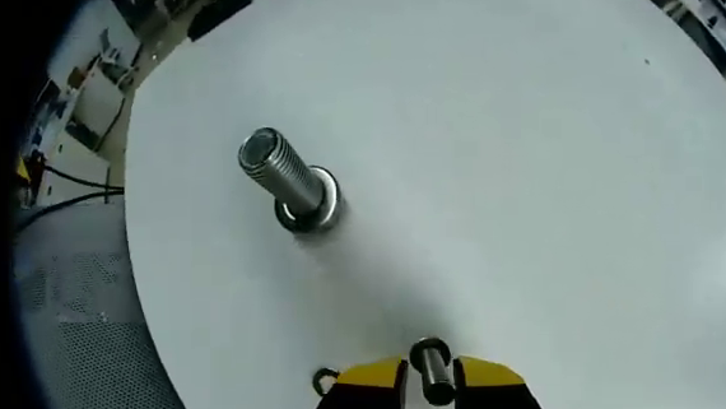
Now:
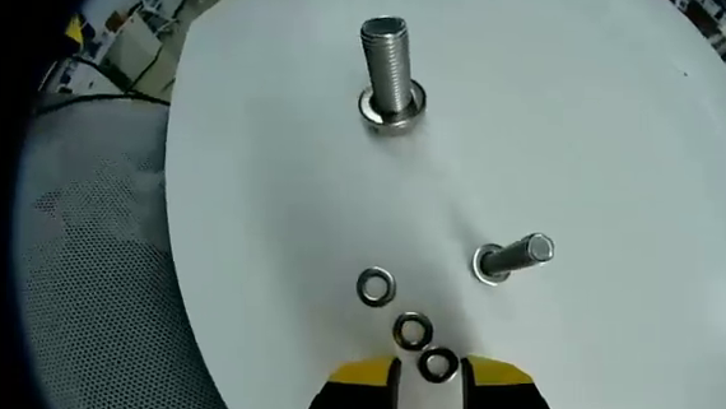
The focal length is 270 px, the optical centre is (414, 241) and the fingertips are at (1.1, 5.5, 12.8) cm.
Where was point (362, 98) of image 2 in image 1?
[278, 205]
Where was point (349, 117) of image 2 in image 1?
[272, 221]
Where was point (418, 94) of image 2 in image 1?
[330, 185]
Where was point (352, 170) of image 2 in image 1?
[285, 273]
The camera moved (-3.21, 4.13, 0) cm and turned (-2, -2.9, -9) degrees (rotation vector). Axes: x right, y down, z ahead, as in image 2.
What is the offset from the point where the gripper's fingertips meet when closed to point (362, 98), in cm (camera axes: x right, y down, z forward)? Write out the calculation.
Same point in image 1: (278, 205)
Lens distortion: too large to triangulate
Depth by eye ≈ 13.5 cm
Right of the camera ≈ -3.0 cm
Down from the camera ≈ -8.0 cm
Offset = (right, down, depth) - fingertips = (-3.0, -8.0, 13.5) - (1.1, 5.5, 12.8) = (-4.1, -13.5, 0.7) cm
Between the fingers? no
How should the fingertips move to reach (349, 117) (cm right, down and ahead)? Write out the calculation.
Same point in image 1: (272, 221)
Lens distortion: too large to triangulate
Depth by eye ≈ 15.0 cm
Right of the camera ≈ -4.0 cm
Down from the camera ≈ -7.6 cm
Offset = (right, down, depth) - fingertips = (-4.0, -7.6, 15.0) - (1.1, 5.5, 12.8) = (-5.1, -13.1, 2.2) cm
Between the fingers? no
